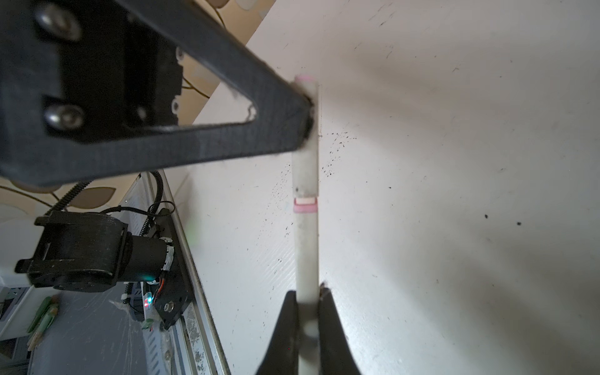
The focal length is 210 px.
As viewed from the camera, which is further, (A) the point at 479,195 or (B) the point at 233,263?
(B) the point at 233,263

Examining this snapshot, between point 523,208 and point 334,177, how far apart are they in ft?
0.52

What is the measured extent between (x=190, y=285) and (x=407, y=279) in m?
0.30

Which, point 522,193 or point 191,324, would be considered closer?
point 522,193

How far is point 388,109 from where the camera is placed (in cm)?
23.9

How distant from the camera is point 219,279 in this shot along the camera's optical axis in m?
0.29

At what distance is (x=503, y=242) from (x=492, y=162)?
6.1 cm

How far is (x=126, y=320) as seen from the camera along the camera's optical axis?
14.48 inches

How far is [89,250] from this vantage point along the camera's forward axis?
0.26m

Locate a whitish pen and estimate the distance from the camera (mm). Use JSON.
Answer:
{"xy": [306, 247], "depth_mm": 77}

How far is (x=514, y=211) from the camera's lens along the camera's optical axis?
0.515 feet

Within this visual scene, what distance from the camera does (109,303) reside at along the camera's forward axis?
0.42m

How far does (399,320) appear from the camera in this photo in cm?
17.2

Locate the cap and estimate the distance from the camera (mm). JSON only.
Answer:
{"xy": [305, 172], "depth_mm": 71}

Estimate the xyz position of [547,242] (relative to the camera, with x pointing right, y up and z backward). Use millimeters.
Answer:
(164, -38, -143)

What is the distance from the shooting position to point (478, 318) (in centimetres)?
14.9

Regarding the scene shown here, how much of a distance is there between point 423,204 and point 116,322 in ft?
1.77

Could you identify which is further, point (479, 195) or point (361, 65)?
point (361, 65)

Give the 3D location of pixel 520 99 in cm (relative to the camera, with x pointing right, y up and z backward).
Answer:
(18.0, 6.6, -17.7)
